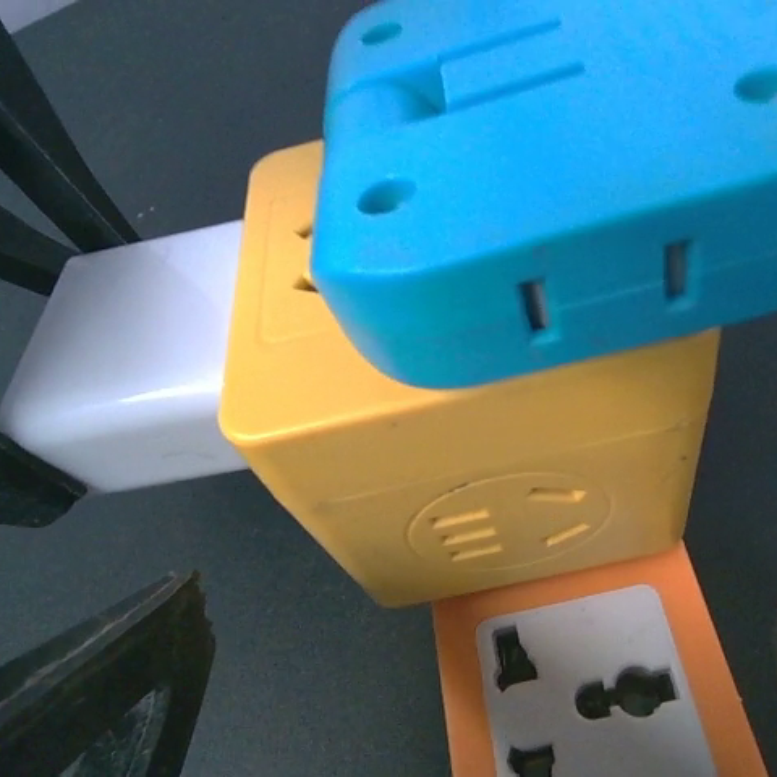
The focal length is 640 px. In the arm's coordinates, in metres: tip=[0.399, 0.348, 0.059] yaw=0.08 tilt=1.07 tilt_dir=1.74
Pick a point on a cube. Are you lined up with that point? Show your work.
Cube: at (481, 455)
Where the gripper would land if it went straight down: (516, 657)
Gap right in the picture ≈ 0.003 m
Gap up in the picture ≈ 0.013 m
Picture right, in the arm's axes = (cos(yaw), sin(yaw)) = (cos(0.08), sin(0.08)) = (0.997, 0.080)
Picture up, in the arm's axes = (-sin(yaw), cos(yaw)) = (-0.080, 0.997)
Move = gap right · picture right + gap up · picture up = 0.003 · (0.997, 0.080) + 0.013 · (-0.080, 0.997) = (0.002, 0.013) m
Target = tip + move = (0.399, 0.348) + (0.002, 0.013) = (0.401, 0.361) m
Length of the move = √(0.002² + 0.013²) = 0.013 m
Lined up (within 0.02 m)? 0.013 < 0.02, so yes
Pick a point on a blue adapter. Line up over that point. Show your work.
Blue adapter: at (611, 180)
Where the gripper would land if it went straight down: (516, 657)
Gap right in the picture ≈ 0.020 m
Gap up in the picture ≈ 0.018 m
Picture right, in the arm's axes = (cos(yaw), sin(yaw)) = (cos(0.08), sin(0.08)) = (0.997, 0.080)
Picture up, in the arm's axes = (-sin(yaw), cos(yaw)) = (-0.080, 0.997)
Move = gap right · picture right + gap up · picture up = 0.020 · (0.997, 0.080) + 0.018 · (-0.080, 0.997) = (0.018, 0.020) m
Target = tip + move = (0.399, 0.348) + (0.018, 0.020) = (0.417, 0.368) m
Length of the move = √(0.018² + 0.020²) = 0.027 m
Lined up before moving (within 0.02 m)? 0.027 ≥ 0.02, so no
